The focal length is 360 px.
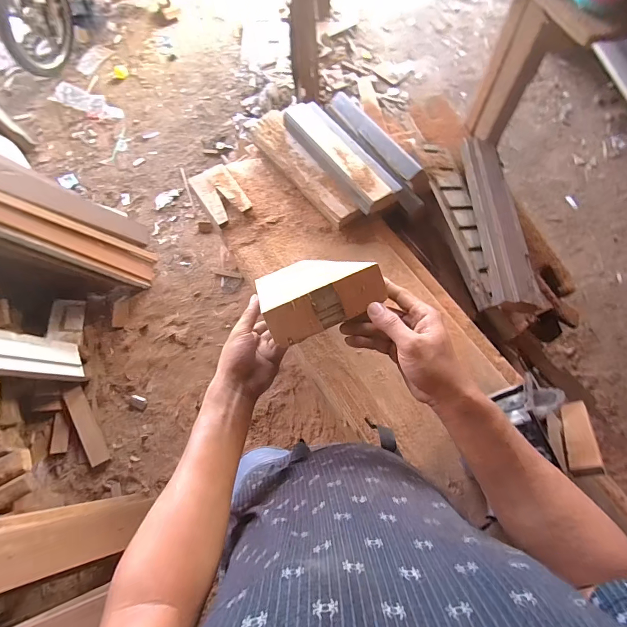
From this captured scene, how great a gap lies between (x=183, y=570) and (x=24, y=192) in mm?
1576

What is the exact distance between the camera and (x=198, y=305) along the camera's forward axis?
5.437ft

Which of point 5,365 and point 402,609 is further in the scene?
point 5,365

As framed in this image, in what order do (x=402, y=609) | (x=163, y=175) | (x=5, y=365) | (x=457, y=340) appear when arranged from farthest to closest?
(x=163, y=175) → (x=5, y=365) → (x=457, y=340) → (x=402, y=609)

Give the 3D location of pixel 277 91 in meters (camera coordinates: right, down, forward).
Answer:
(-0.198, -1.235, 2.011)

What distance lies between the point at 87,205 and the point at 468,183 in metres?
1.556

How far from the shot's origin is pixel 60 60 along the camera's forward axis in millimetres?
2118

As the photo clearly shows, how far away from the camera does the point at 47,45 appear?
81.00 inches

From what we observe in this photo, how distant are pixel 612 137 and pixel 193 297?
2.394 meters

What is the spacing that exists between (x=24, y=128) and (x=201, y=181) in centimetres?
171.0

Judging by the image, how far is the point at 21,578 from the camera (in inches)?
38.38

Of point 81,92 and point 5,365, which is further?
point 81,92

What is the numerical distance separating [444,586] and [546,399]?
582 millimetres

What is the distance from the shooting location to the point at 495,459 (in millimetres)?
365

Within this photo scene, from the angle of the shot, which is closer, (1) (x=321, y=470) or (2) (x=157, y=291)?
(1) (x=321, y=470)

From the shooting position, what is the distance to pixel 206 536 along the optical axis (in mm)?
369

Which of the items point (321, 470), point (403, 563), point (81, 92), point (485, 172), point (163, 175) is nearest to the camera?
point (403, 563)

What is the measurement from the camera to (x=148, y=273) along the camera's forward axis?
1.701m

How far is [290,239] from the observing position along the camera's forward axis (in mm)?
1030

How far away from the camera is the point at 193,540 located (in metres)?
0.359

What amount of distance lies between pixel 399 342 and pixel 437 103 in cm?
120.0

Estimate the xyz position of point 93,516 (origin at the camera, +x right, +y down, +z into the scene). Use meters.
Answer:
(-0.732, 0.676, 1.187)

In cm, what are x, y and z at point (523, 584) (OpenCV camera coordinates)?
(13.3, 17.2, 22.3)
